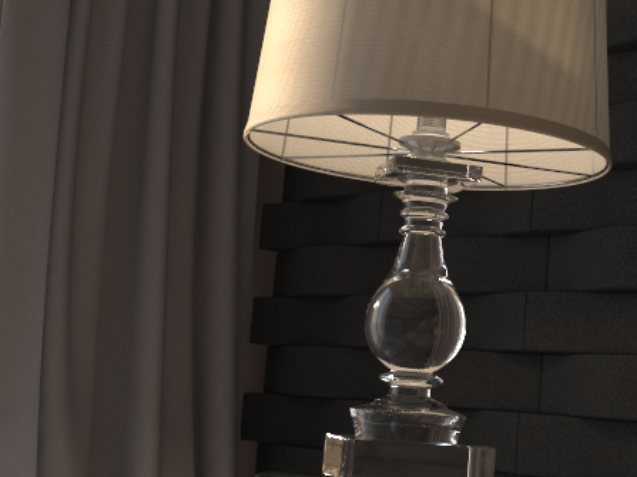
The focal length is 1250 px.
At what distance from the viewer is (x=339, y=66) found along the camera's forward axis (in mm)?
1406

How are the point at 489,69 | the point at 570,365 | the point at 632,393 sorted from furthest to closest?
1. the point at 570,365
2. the point at 632,393
3. the point at 489,69

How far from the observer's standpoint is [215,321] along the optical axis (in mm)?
2637

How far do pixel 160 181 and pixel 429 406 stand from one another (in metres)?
1.16

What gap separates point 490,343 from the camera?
2.13 meters

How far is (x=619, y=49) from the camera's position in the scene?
2000 mm

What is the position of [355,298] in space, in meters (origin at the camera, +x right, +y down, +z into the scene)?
(0.07, 0.12, 2.44)

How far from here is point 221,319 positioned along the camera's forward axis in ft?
8.64

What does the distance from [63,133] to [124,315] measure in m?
0.38

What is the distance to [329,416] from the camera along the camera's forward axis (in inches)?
97.6

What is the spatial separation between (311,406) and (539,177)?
0.97 m

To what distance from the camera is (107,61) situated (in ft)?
8.37

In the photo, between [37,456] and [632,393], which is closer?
[632,393]

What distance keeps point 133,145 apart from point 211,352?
1.48ft

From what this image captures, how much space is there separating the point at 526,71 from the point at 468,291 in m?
0.84

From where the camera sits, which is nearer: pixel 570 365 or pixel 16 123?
pixel 570 365

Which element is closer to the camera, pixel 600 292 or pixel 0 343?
pixel 600 292

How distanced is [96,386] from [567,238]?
1.02 metres

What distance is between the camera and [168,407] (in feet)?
8.37

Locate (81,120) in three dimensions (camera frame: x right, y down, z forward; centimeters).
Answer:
(-45, -23, 251)

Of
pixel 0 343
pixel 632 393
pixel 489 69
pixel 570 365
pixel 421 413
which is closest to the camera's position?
pixel 489 69

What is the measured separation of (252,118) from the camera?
1.52m

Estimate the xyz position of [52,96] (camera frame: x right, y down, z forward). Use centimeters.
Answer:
(-49, -27, 242)
